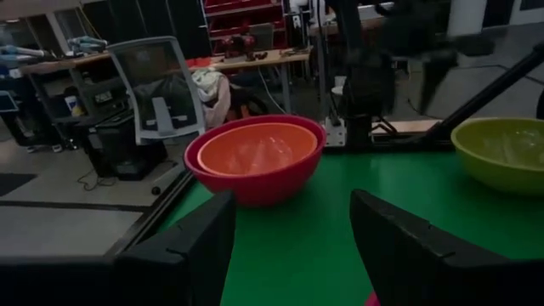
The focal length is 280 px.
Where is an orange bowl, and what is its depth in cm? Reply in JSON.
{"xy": [256, 149], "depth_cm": 59.6}
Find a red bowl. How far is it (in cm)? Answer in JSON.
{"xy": [261, 190], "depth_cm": 42.1}
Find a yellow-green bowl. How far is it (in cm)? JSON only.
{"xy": [497, 143], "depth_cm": 50.7}
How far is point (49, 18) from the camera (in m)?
4.33
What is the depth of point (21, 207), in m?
2.29
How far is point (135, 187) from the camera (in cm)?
234.2
